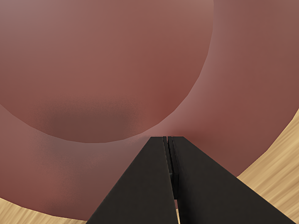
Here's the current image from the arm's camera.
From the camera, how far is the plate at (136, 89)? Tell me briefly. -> Close to 13.7 centimeters.
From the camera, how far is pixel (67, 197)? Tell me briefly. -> Close to 15.6 centimeters.
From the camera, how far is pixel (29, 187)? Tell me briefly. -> Close to 15.5 centimeters.
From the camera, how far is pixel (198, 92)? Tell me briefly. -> Close to 13.4 centimeters.
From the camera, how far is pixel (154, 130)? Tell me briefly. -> Close to 14.5 centimeters.
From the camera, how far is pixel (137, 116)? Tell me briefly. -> Close to 14.3 centimeters.
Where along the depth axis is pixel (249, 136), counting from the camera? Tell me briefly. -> Looks like 13.2 centimeters.
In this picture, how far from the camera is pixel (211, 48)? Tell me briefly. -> Depth: 12.6 centimeters.
